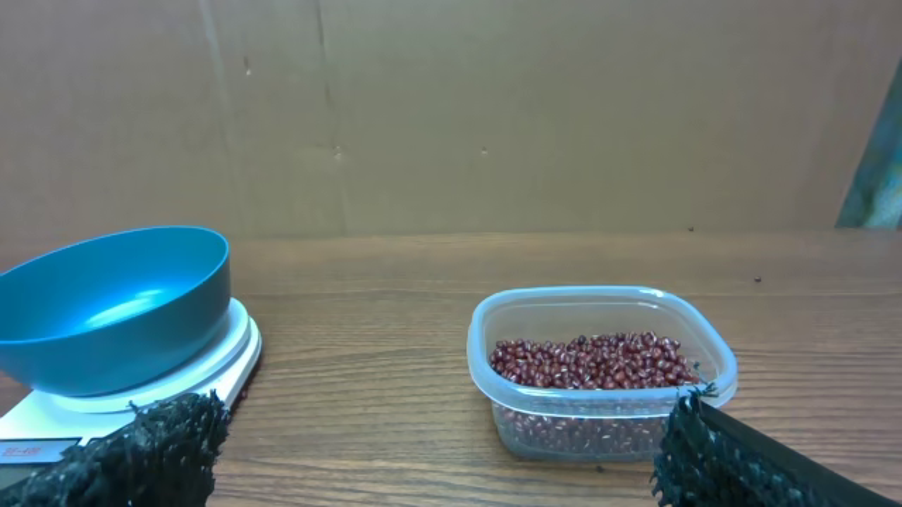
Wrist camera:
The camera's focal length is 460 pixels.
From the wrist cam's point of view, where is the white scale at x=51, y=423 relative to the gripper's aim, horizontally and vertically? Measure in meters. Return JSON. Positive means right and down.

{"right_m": -0.273, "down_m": 0.166}

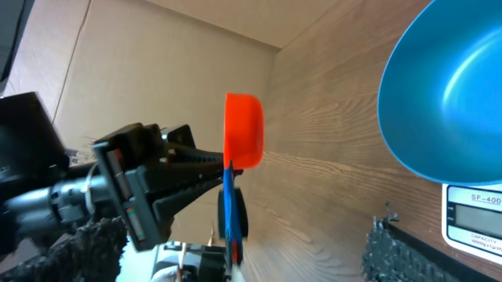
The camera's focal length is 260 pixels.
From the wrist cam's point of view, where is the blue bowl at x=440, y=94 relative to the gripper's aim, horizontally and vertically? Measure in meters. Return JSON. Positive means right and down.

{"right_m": 0.198, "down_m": -0.005}

